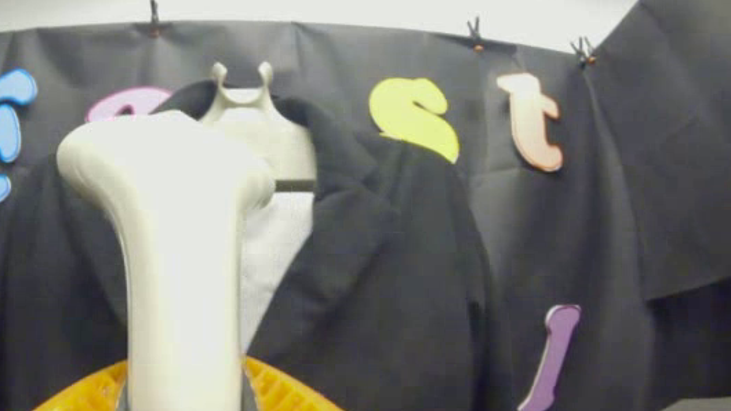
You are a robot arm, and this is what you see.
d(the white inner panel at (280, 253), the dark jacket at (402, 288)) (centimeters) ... 9
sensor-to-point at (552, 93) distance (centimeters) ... 110
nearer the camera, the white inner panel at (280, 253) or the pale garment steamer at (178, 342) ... pale garment steamer
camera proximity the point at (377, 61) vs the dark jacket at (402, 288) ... dark jacket at (402, 288)
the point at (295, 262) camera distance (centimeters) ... 31
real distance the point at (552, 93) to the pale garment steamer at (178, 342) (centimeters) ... 121
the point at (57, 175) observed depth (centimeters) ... 29
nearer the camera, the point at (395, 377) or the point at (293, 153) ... point at (395, 377)
